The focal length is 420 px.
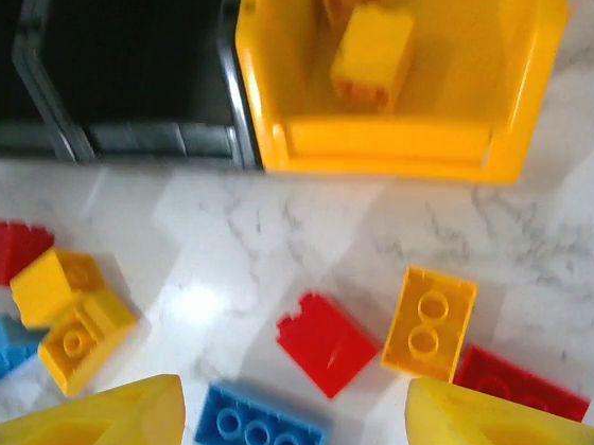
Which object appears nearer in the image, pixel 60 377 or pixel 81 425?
pixel 81 425

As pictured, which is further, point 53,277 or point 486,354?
point 53,277

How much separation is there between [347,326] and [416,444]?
103 mm

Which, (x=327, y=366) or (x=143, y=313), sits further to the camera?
(x=143, y=313)

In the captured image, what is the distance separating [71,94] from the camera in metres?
0.23

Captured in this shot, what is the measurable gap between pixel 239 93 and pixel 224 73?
1.1cm

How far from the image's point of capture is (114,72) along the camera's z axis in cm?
25.8

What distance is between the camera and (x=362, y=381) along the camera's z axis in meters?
0.21

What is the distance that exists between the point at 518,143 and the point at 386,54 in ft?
0.24

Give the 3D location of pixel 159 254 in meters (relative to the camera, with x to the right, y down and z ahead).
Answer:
(-0.086, 0.020, 0.261)

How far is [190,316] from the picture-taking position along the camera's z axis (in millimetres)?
246

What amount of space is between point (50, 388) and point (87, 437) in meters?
0.24

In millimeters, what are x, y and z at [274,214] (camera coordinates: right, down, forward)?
(-13, -4, 244)

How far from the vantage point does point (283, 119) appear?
0.20 m

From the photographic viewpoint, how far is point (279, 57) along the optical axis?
19.7 cm

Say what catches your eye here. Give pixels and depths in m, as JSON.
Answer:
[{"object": "flat yellow brick", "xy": [430, 321], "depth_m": 0.187}, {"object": "blue three-stud brick", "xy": [259, 430], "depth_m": 0.204}, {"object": "bin", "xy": [463, 59], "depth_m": 0.225}, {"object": "red brick", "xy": [327, 343], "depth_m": 0.190}]

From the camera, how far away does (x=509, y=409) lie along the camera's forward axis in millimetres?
73

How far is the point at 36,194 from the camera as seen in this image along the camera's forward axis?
0.30 metres
